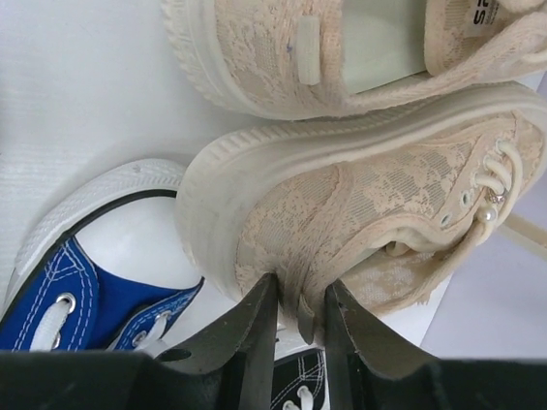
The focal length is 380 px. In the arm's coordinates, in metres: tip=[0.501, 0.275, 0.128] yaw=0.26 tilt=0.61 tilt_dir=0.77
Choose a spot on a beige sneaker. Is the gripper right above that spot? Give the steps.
Beige sneaker: pixel (283, 55)
Going straight down, the gripper lands at: (300, 279)
Error right in the image ≈ 0.002 m
Error up in the image ≈ 0.079 m
Image right, in the arm's axes = (cos(yaw), sin(yaw)) = (cos(0.26), sin(0.26)) = (0.966, 0.257)
Image up, in the arm's axes = (-sin(yaw), cos(yaw)) = (-0.257, 0.966)
Move = error right * image right + error up * image up = 0.002 * (0.966, 0.257) + 0.079 * (-0.257, 0.966) = (-0.018, 0.077) m
Goal = tip + move = (0.501, 0.275) + (-0.018, 0.077) = (0.483, 0.352) m
Distance to move = sqrt((-0.018)^2 + 0.077^2) = 0.079 m
Lined up (within 0.02 m)? 0.079 >= 0.02, so no
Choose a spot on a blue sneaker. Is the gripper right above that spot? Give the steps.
Blue sneaker: pixel (104, 278)
Going straight down, the gripper lands at: (300, 279)
Error right in the image ≈ -0.067 m
Error up in the image ≈ -0.017 m
Image right, in the arm's axes = (cos(yaw), sin(yaw)) = (cos(0.26), sin(0.26)) = (0.966, 0.257)
Image up, in the arm's axes = (-sin(yaw), cos(yaw)) = (-0.257, 0.966)
Move = error right * image right + error up * image up = -0.067 * (0.966, 0.257) + (-0.017) * (-0.257, 0.966) = (-0.060, -0.034) m
Goal = tip + move = (0.501, 0.275) + (-0.060, -0.034) = (0.441, 0.241) m
Distance to move = sqrt((-0.060)^2 + (-0.034)^2) = 0.069 m
Lined up (within 0.02 m)? 0.069 >= 0.02, so no
